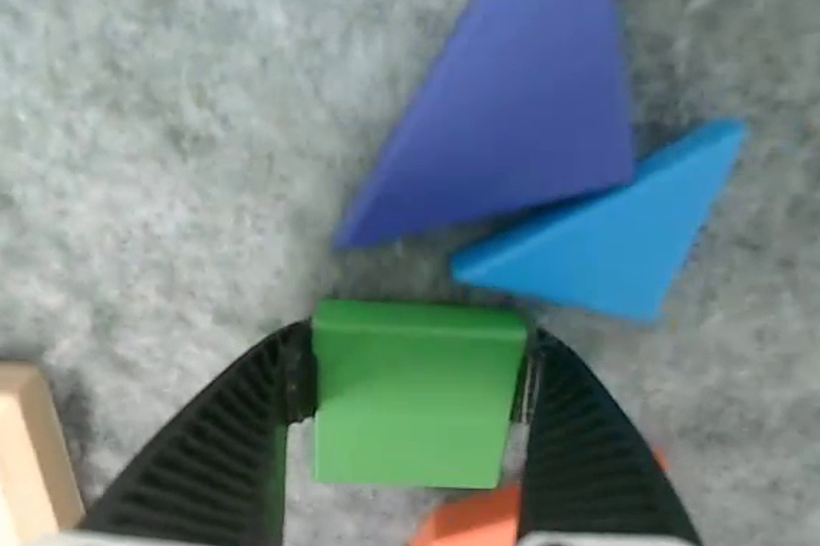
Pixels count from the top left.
A grasp on the green square requires a jaw opening of about 3.6 cm.
The Euclidean distance from the light blue triangle near (609,235) to the dark blue triangle near (516,99) measures 2.7 cm.
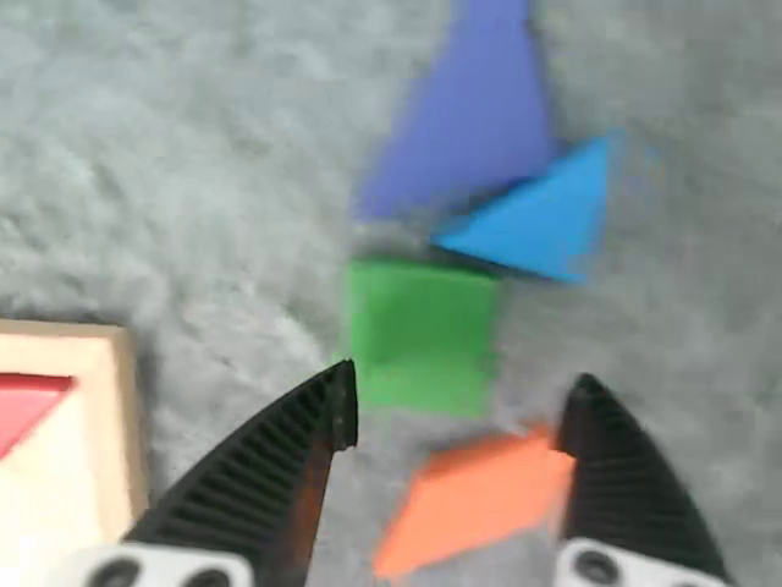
The Euclidean distance from the orange parallelogram near (471,495) to the green square near (418,332) measures 4.8 cm.
